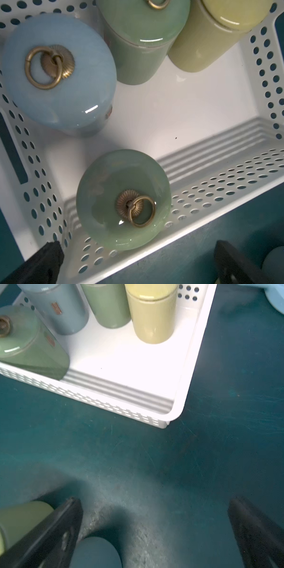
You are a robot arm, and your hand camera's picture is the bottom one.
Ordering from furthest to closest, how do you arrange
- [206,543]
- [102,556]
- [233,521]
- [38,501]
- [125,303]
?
[125,303], [38,501], [206,543], [102,556], [233,521]

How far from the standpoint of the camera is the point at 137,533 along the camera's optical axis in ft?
0.73

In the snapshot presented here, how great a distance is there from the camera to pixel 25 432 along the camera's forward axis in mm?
276

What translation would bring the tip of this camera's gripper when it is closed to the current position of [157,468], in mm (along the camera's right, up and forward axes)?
(18, -12, 146)

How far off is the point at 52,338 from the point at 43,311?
0.183 feet

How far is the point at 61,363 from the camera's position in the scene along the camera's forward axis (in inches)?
10.99

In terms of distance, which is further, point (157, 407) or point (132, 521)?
point (157, 407)

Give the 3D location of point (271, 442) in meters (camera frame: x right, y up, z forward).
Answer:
(0.203, -0.023, 0.236)

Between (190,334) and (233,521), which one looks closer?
(233,521)

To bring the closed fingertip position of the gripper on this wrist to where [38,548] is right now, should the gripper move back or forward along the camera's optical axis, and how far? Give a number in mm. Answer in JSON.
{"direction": "back", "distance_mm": 29}

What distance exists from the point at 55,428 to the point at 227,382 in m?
0.30

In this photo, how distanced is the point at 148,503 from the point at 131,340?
0.27 metres

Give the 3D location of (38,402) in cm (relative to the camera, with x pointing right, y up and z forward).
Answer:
(-18.0, 3.9, 28.9)

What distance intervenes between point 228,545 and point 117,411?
0.762ft

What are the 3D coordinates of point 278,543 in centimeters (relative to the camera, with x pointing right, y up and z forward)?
(5.3, -4.2, 6.0)

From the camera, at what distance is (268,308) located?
11.77 inches

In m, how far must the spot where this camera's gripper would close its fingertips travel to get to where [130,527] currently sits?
0.15

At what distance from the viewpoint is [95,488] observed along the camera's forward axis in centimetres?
24.3

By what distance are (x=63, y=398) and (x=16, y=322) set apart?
0.11m

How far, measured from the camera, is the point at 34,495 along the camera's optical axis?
0.25m

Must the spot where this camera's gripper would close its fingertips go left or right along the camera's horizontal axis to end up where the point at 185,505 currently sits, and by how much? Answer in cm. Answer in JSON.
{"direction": "right", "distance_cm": 5.6}

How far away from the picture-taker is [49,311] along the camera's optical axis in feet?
0.88

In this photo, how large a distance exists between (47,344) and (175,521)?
30.3 cm

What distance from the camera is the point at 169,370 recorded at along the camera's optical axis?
0.928 ft

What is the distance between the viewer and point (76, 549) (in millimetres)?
204

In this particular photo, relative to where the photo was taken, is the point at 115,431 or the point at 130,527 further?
the point at 115,431

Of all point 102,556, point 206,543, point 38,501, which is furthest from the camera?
point 38,501
